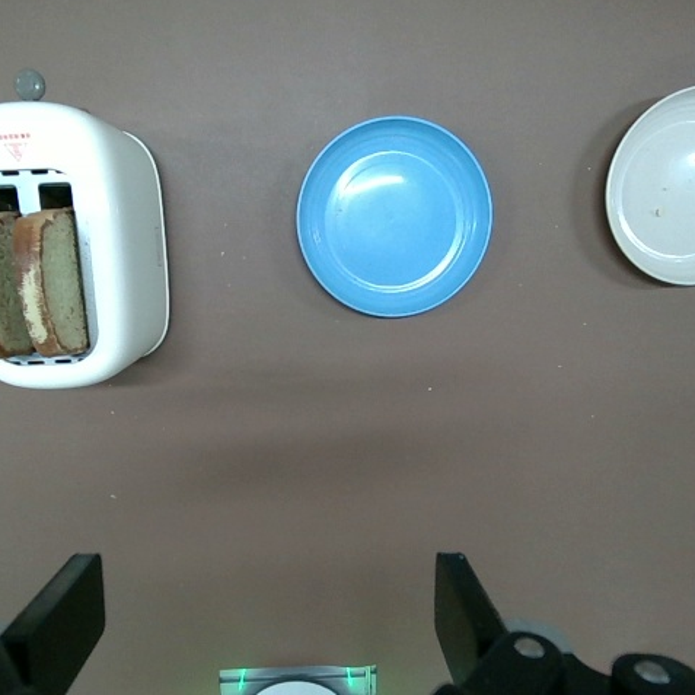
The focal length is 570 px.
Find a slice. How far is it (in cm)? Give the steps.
Pixel: (44, 235)
Opposite edges: (41, 212), (58, 354)
Size in pixels = sqrt((58 - 41)**2 + (354 - 212)**2) = 143 px
True size ~ 9.9 cm
Depth = focal length * true size / size in pixels = 570 * 9.9 / 143 = 39.5 cm
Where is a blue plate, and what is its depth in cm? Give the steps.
Pixel: (394, 200)
Opposite edges: (394, 117), (394, 316)
Size in pixels = 316 - 117 = 199 px
True size ~ 19.8 cm
Depth = focal length * true size / size in pixels = 570 * 19.8 / 199 = 56.7 cm
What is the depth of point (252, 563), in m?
0.668
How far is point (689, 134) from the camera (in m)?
0.576
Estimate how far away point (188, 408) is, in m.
0.627
